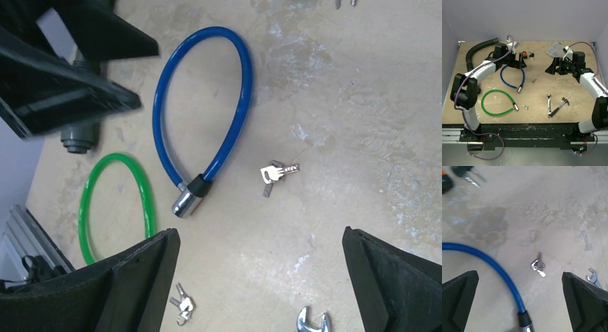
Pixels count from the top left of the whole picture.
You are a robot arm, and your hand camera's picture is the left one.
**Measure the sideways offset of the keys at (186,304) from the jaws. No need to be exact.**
Left by 4 in.

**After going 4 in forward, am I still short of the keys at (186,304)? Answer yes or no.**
No.

